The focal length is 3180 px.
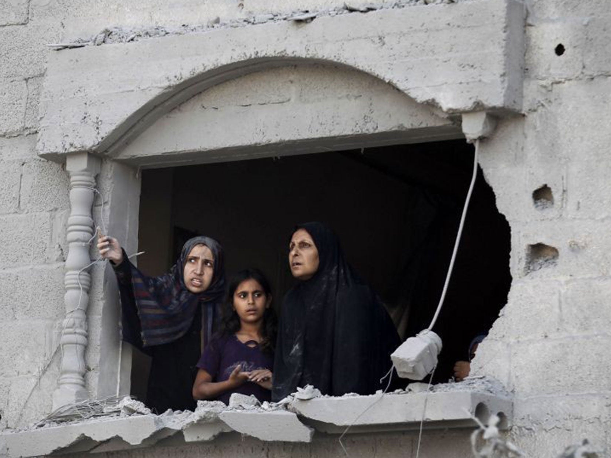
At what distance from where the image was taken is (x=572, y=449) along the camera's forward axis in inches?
366

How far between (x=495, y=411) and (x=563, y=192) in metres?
0.93

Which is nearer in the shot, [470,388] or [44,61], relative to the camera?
[470,388]

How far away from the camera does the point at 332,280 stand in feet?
42.1

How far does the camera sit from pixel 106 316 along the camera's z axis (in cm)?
1294

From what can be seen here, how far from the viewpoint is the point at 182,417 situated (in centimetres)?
1217

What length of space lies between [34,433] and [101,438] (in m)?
0.38

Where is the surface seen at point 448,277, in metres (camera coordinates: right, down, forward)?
(0.52, 0.18, 11.68)

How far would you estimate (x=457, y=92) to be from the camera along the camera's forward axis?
11.9 metres

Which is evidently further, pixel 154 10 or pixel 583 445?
pixel 154 10

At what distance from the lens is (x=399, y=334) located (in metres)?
16.2

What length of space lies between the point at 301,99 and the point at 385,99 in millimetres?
418

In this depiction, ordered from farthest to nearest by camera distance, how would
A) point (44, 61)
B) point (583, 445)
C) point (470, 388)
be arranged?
point (44, 61) → point (470, 388) → point (583, 445)

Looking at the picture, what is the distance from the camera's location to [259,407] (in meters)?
11.9

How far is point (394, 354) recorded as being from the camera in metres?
11.4

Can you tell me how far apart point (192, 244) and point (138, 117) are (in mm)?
873

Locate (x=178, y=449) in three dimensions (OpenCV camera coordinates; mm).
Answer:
(-493, 858, 12377)

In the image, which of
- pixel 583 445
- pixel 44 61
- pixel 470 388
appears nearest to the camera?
pixel 583 445

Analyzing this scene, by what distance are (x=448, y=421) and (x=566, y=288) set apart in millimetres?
685

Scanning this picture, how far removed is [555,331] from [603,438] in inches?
19.9

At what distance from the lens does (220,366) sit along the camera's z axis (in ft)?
43.0

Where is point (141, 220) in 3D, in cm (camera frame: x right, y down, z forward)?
(-87, -4, 1688)

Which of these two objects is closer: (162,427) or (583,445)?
(583,445)
